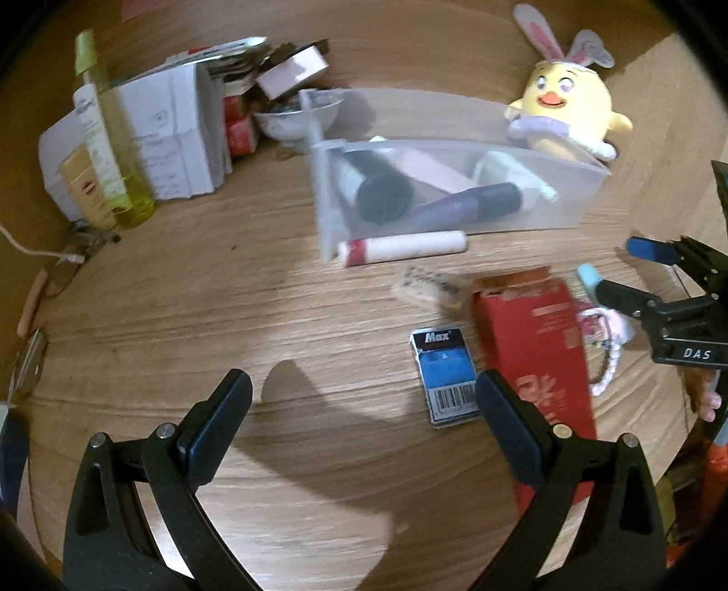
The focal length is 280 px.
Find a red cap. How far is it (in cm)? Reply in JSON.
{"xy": [356, 252], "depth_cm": 16.4}
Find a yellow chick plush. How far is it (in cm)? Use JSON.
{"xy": [568, 109], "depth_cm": 23.3}
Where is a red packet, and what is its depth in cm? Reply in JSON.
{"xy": [532, 337], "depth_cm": 11.7}
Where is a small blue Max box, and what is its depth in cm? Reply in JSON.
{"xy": [445, 376], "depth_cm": 12.2}
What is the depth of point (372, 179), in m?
0.138
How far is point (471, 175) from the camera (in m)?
0.150
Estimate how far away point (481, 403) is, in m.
0.102
